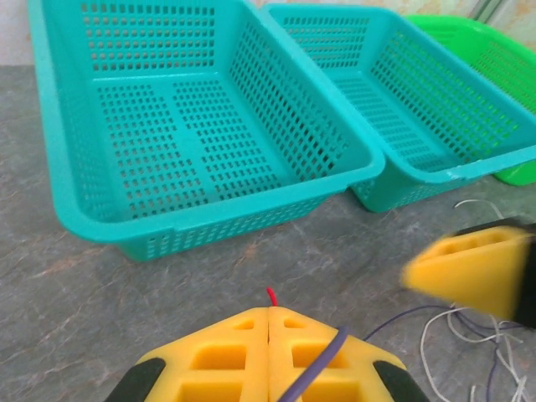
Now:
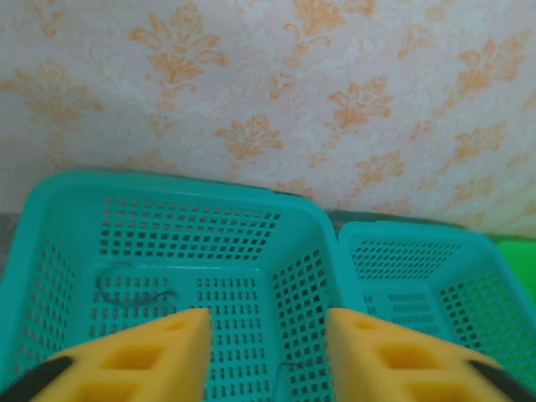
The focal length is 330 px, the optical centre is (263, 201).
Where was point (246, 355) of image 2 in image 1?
[224, 114]
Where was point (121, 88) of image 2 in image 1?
out of view
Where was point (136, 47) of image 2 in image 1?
out of view
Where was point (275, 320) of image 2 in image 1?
[239, 95]
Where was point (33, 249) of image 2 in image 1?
[42, 13]
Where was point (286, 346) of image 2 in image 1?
[251, 101]
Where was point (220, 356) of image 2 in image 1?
[204, 116]
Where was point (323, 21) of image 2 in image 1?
out of view
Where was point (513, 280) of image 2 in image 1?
[412, 26]
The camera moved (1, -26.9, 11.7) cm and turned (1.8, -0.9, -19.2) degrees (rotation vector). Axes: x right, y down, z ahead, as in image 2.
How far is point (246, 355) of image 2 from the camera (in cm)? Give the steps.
Same point in image 1: (224, 114)
Lens distortion: small
Corrected for the turn = (224, 114) rotated by (-1.8, 0.9, 19.2) degrees = (258, 118)
Shift in y = 118 - 355 = -237 px
Pixels from centre = 118 - 201 = -83 px
Depth = (focal length · move down - pixels from centre · move ahead) / shift = (330 · (-26.9) - (-83) · 11.7) / (-237) = (-8877 - (-971.1)) / (-237) = -7905.9 / (-237) = 33.4 cm
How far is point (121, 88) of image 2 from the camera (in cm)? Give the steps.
Same point in image 1: out of view, so can't triangulate
Depth ≈ 22.2 cm
